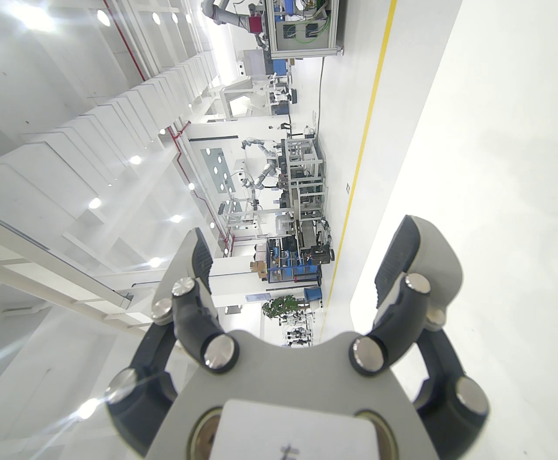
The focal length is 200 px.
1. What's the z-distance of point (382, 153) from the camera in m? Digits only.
1.86
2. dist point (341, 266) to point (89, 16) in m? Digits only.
4.89
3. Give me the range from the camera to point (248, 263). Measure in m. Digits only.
6.12
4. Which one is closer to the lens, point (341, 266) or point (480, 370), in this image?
point (480, 370)
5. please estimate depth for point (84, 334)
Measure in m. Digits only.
3.82
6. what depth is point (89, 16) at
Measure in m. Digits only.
2.26
